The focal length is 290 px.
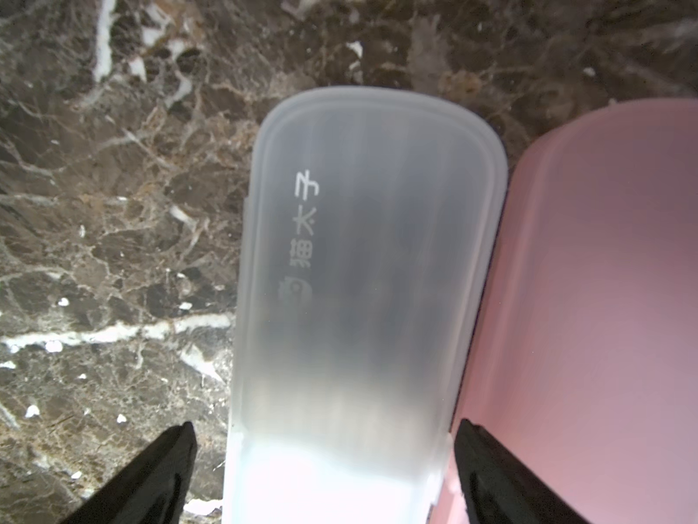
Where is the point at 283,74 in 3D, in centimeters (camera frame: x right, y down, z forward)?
(-2.3, -5.9, 9.8)

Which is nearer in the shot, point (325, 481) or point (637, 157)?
point (637, 157)

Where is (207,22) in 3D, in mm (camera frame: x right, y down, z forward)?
(-48, -75, 96)

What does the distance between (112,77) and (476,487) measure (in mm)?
172

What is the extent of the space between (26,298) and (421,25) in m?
0.183

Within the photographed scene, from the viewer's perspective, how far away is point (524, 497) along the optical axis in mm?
67

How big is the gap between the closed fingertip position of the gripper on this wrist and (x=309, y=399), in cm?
2.3

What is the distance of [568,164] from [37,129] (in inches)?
7.42

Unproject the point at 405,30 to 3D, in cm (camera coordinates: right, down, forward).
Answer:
(1.7, -6.8, 9.6)

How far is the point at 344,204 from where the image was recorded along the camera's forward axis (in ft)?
0.340

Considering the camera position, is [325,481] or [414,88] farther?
[325,481]

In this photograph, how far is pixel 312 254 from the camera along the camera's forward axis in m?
0.107

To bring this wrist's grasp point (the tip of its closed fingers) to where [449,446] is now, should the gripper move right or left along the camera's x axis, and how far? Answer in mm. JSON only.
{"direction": "right", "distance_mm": 47}

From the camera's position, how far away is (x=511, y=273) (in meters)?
0.106

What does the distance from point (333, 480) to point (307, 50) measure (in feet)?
0.500

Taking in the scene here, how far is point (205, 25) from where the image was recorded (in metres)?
0.096

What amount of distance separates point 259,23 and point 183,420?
146mm

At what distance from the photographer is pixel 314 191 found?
10.3 cm

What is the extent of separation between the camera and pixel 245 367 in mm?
115

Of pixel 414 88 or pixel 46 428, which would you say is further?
pixel 46 428

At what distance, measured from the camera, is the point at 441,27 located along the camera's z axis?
96mm

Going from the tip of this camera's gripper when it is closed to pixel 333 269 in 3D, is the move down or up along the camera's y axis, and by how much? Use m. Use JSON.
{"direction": "up", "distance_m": 0.050}

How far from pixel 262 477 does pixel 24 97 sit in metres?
0.169

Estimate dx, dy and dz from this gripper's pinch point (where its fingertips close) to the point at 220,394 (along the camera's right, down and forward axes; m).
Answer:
(-0.046, -0.001, 0.024)

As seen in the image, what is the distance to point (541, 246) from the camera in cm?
10.4
